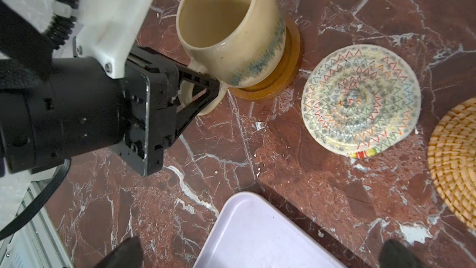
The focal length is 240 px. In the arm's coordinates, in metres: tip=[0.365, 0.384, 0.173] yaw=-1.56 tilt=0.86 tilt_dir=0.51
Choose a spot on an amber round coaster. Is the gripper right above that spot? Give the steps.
Amber round coaster: at (262, 91)
Where the gripper would land: (336, 208)
Offset right in the image ≈ -0.068 m
Offset up in the image ≈ 0.117 m
Image right, in the arm's axes = (cos(yaw), sin(yaw)) = (cos(-1.56), sin(-1.56)) = (0.011, -1.000)
Image up, in the arm's axes = (-sin(yaw), cos(yaw)) = (1.000, 0.011)
Move = offset right × image right + offset up × image up = -0.068 × (0.011, -1.000) + 0.117 × (1.000, 0.011) = (0.116, 0.069) m
Goal = tip + move = (0.365, 0.384) + (0.116, 0.069) = (0.481, 0.453) m
Distance to move = √(0.116² + 0.069²) = 0.135 m
Lined up (within 0.02 m)? 0.135 ≥ 0.02, so no
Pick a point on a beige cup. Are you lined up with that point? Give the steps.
Beige cup: at (246, 30)
Where the gripper would land: (336, 208)
Offset right in the image ≈ -0.041 m
Offset up in the image ≈ 0.136 m
Image right, in the arm's axes = (cos(yaw), sin(yaw)) = (cos(-1.56), sin(-1.56)) = (0.011, -1.000)
Image up, in the arm's axes = (-sin(yaw), cos(yaw)) = (1.000, 0.011)
Move = offset right × image right + offset up × image up = -0.041 × (0.011, -1.000) + 0.136 × (1.000, 0.011) = (0.136, 0.042) m
Goal = tip + move = (0.365, 0.384) + (0.136, 0.042) = (0.501, 0.426) m
Distance to move = √(0.136² + 0.042²) = 0.142 m
Lined up (within 0.02 m)? 0.142 ≥ 0.02, so no
